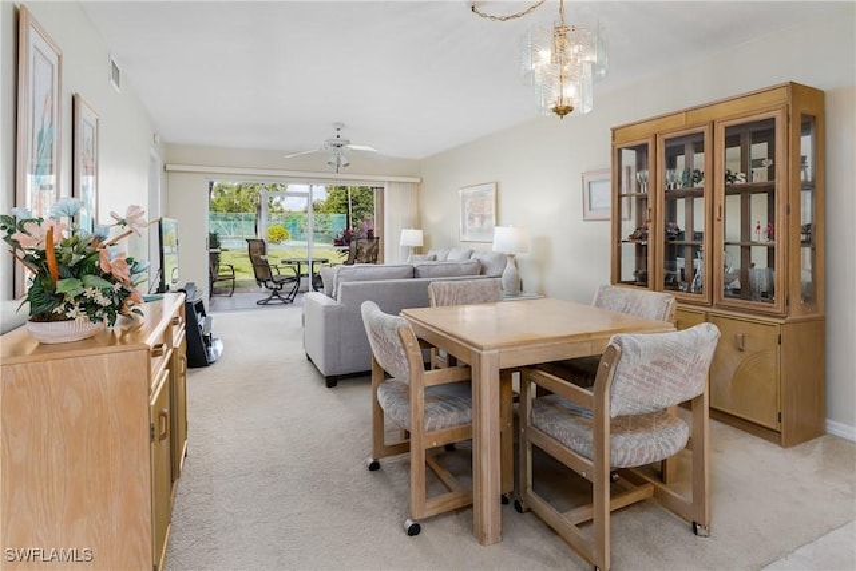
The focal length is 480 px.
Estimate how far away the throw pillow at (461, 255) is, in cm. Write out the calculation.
Edge pixels: (446, 254), (472, 254)
Actual size: about 33.6 cm
Size in pixels = 472 - 446 = 26 px
Distance from the camera = focal length * actual size / size in pixels = 480 * 33.6 / 26 = 620.3 cm
